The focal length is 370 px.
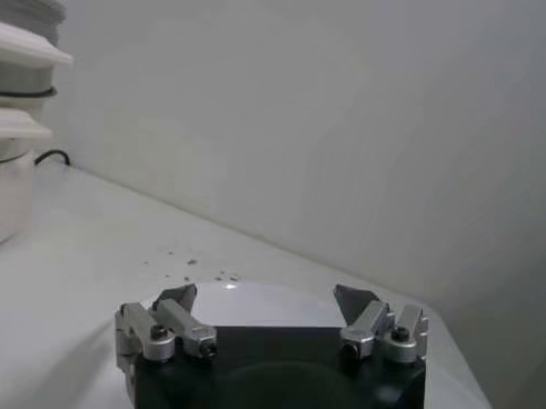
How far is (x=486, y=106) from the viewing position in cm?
46.6

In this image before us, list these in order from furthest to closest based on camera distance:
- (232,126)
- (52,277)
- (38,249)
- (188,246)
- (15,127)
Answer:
(232,126)
(188,246)
(38,249)
(52,277)
(15,127)

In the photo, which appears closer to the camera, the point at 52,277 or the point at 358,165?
the point at 52,277

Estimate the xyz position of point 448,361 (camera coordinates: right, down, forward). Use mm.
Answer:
(197, 177, 419)

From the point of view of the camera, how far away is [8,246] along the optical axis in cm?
33.8

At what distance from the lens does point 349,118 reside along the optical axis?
502 millimetres

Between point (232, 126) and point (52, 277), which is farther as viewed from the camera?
point (232, 126)

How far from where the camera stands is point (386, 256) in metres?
0.537

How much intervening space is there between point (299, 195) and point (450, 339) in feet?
0.888

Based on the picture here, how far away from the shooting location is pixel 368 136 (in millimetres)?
502

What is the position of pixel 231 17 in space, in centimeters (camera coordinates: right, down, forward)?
(-5.9, -26.6, 51.4)

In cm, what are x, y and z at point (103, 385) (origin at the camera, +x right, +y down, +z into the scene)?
(-10.6, 11.3, 21.9)

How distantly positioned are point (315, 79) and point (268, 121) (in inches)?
3.37

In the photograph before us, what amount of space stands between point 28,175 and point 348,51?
0.405 meters

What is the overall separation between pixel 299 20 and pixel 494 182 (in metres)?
0.331

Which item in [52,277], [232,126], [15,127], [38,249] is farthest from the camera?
[232,126]

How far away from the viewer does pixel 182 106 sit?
0.546 meters

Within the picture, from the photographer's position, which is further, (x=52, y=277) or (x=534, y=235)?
(x=534, y=235)

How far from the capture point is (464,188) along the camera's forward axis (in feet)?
1.620

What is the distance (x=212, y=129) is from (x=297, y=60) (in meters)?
0.156

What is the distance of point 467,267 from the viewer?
1.698ft

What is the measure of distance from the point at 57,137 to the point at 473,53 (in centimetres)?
63.4

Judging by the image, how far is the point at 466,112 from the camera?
47.2cm
